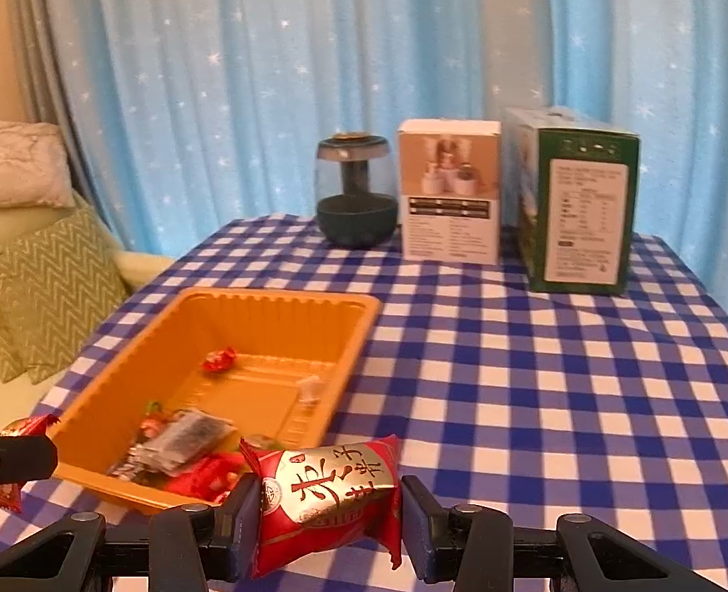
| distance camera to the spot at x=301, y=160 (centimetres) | 108.8 |
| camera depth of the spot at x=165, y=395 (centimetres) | 44.2 |
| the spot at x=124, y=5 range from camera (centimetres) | 107.9 |
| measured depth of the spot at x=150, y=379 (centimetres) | 42.8 |
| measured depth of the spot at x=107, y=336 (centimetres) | 56.2 |
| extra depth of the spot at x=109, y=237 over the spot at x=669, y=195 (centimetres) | 68.7 |
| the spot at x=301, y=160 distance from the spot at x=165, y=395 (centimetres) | 76.0 |
